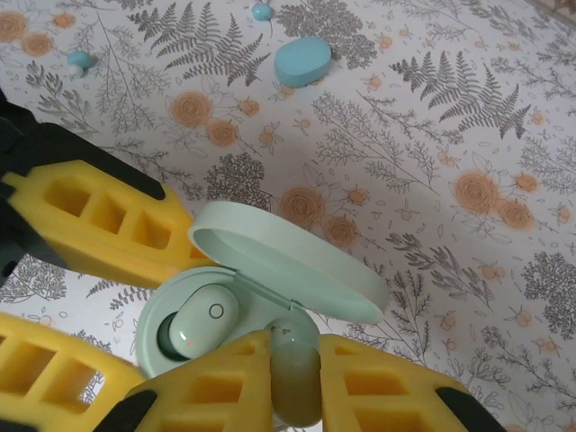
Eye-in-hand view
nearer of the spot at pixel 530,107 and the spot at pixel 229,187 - the spot at pixel 229,187
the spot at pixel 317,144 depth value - 0.345 meters
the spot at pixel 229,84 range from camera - 0.359 meters
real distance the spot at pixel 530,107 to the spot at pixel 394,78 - 0.153 meters
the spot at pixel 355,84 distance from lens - 0.371 meters
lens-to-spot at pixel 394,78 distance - 0.377 meters
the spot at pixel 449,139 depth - 0.358 meters
